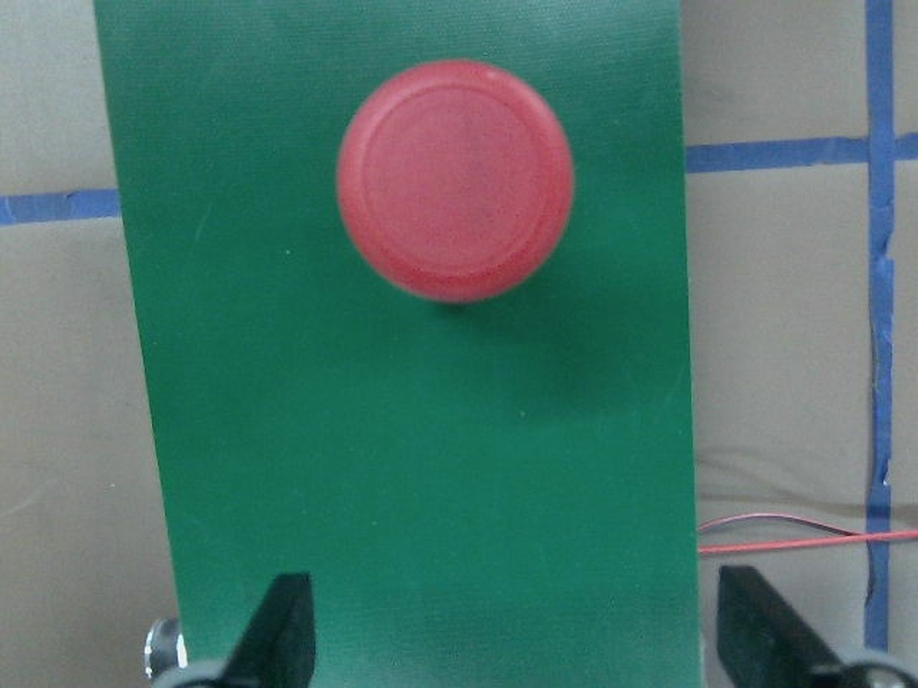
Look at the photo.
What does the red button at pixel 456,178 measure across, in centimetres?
About 4.9 cm, judging by the image.
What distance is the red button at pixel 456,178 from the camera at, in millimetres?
Estimated at 135 mm.
